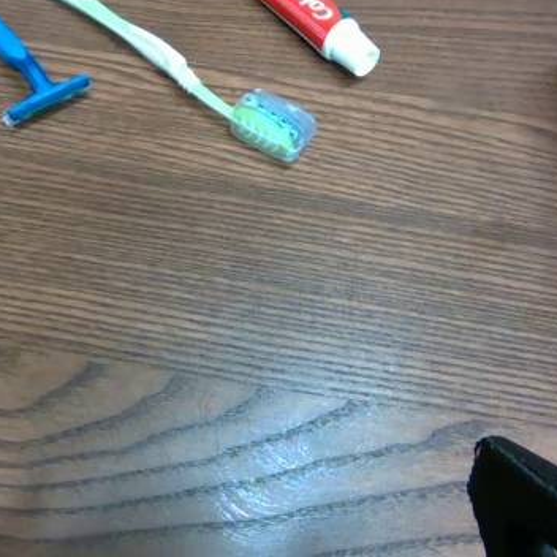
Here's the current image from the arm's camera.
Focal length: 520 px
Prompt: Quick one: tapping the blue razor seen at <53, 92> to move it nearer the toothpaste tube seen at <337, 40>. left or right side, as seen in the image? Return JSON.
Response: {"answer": "left"}

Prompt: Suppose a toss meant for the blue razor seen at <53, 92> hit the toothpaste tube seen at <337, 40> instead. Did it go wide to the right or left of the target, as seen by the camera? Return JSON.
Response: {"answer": "right"}

